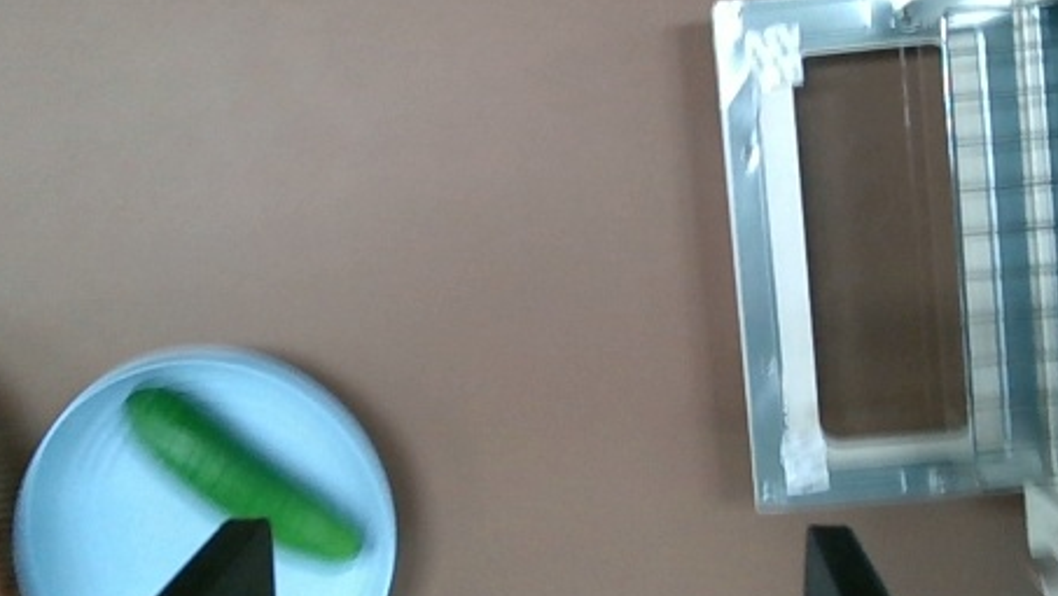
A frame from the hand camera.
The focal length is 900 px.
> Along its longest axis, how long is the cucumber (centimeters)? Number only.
15.7
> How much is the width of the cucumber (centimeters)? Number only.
3.7
